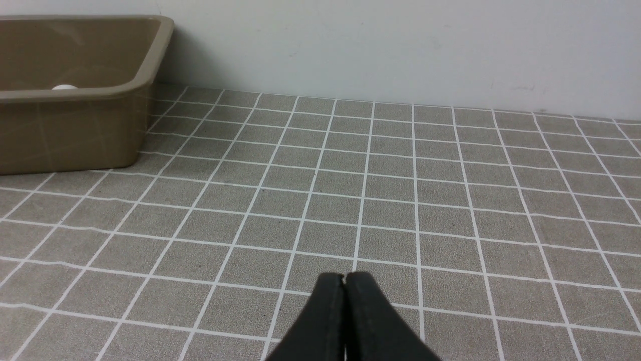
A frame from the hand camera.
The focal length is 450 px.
1. What's the z-distance of the spot at (x=157, y=62) from the camera, in cm?
42.8
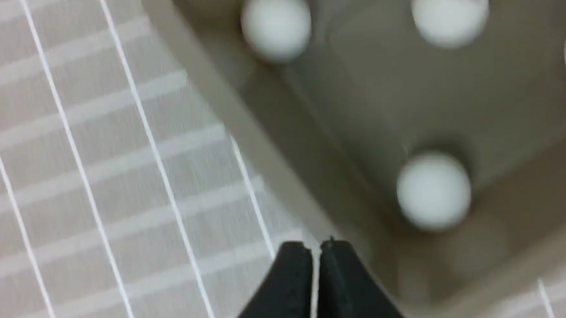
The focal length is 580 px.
2. What's the z-distance of the spot at (x=525, y=23) from the camera, in cm?
33.4
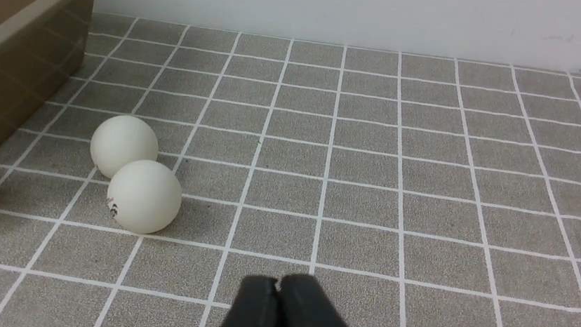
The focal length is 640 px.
3. What's the z-distance of the spot at (x=239, y=114) from the camera, in cm?
46.5
